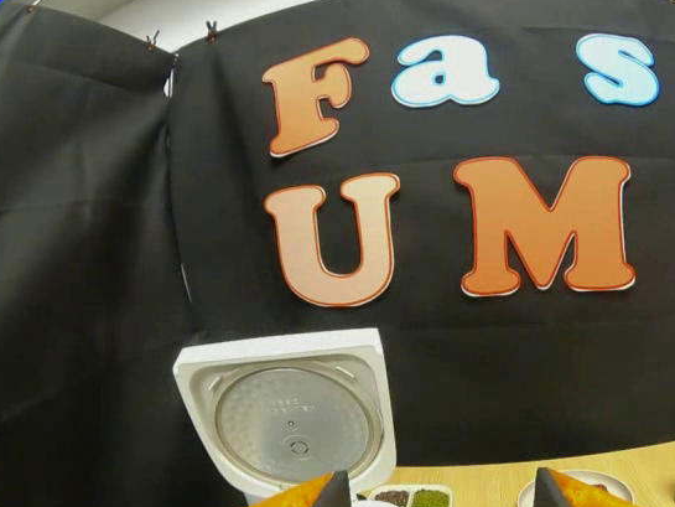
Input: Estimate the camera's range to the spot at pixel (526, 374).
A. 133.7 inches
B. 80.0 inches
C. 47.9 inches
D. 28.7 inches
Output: D.
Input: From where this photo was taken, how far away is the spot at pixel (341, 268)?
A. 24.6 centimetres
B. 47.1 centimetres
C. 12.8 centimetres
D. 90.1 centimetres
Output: D.
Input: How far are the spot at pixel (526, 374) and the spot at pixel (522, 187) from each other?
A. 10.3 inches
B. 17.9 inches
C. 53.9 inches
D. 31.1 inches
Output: B.
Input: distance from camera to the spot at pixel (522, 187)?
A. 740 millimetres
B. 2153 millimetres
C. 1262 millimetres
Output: A.
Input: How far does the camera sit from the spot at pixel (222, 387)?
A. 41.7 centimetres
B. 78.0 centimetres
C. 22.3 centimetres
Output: A.
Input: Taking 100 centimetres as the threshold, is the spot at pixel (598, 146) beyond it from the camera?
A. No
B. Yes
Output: A.
